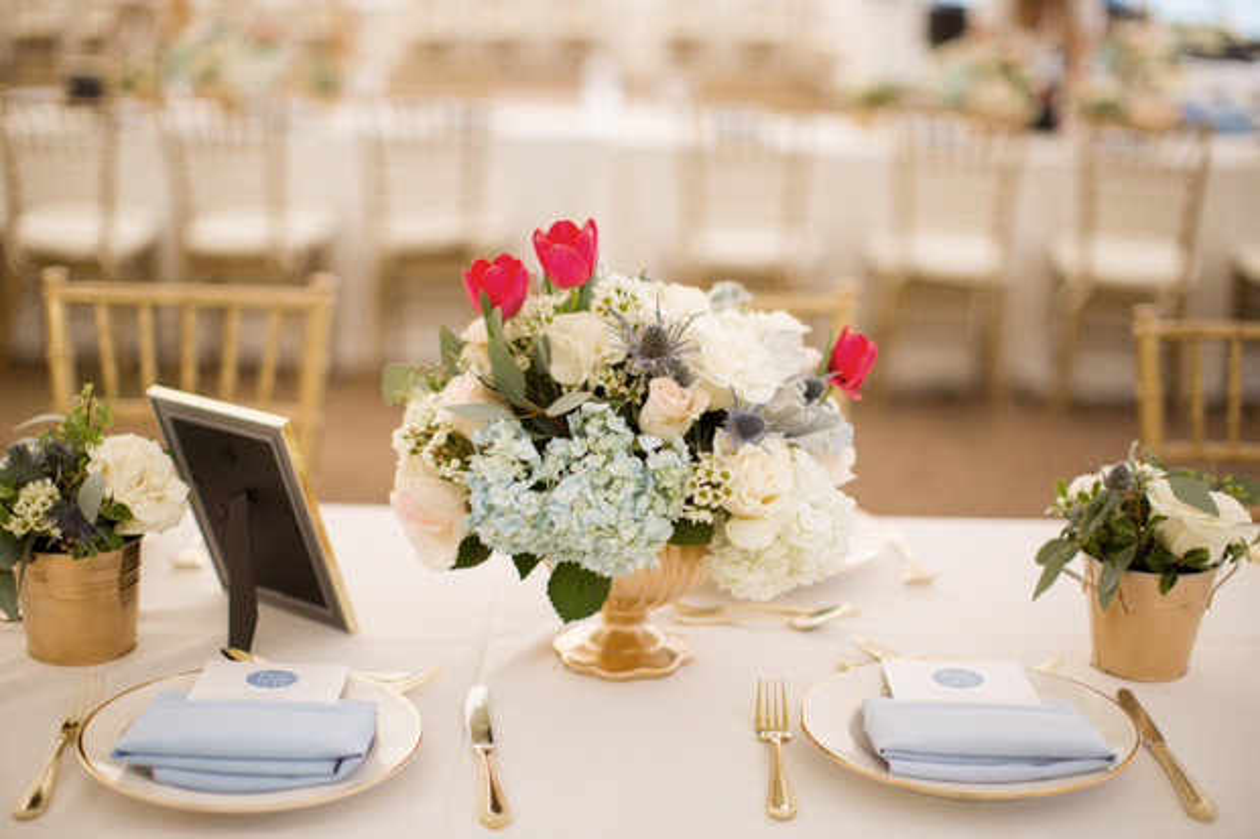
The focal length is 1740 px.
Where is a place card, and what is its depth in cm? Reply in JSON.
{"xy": [271, 681], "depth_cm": 144.6}
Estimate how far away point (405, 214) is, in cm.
419.2
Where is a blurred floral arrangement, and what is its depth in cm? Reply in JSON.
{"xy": [624, 429], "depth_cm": 136.5}
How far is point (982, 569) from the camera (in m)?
1.797
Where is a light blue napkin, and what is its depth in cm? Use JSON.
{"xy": [248, 742], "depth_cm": 134.2}
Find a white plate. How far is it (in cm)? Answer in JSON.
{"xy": [153, 793], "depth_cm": 131.6}
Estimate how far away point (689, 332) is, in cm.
142.7
